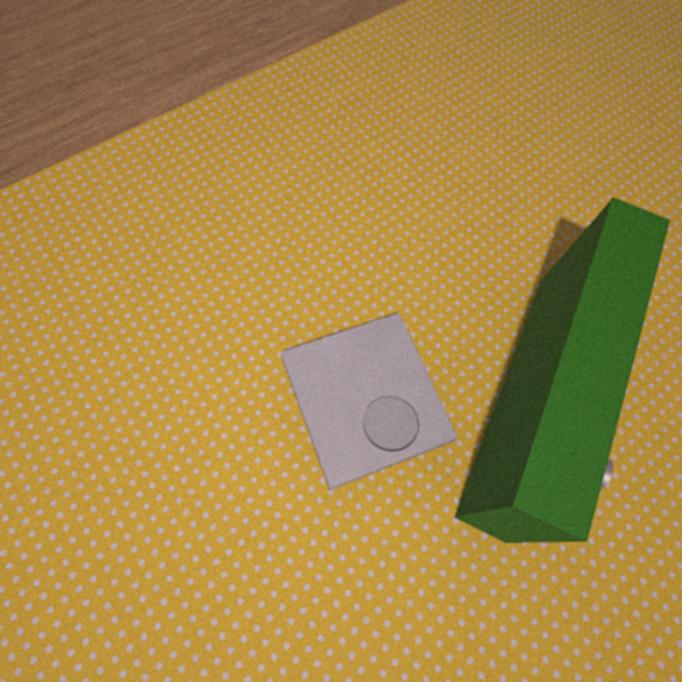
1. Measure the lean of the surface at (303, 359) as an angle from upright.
90°
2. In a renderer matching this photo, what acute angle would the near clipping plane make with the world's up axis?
67°
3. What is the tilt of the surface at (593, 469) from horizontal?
0°
